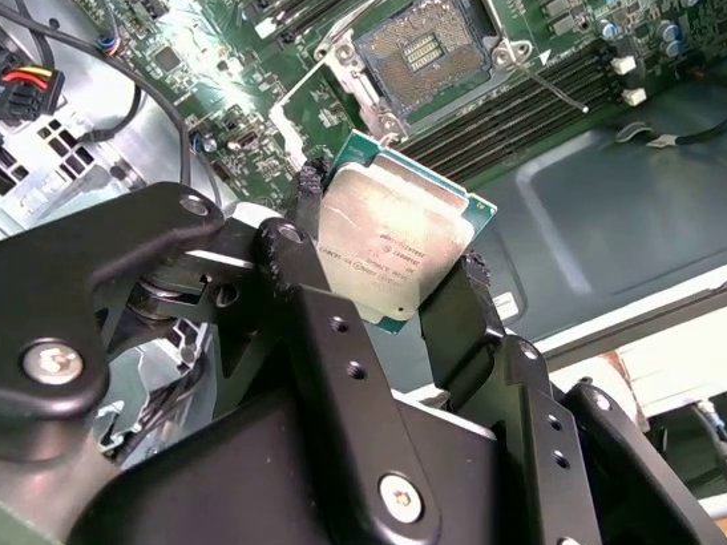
In terms of distance to the camera, which is greater: the surface at 297,57 or the surface at 665,249?
=> The surface at 297,57
Work out which of the surface at 557,15 and the surface at 374,418 is closer to the camera.
=> The surface at 374,418
What's the length of the vector from the surface at 297,57 to the surface at 469,160 (centimetres)? Round it.
=> About 12 centimetres
Range to the surface at 469,160 (centimetres)? Round it.
=> About 32 centimetres
Along the camera's depth axis, how much farther is the surface at 467,158 than the surface at 340,508 (centimetres)? Round it.
=> About 26 centimetres
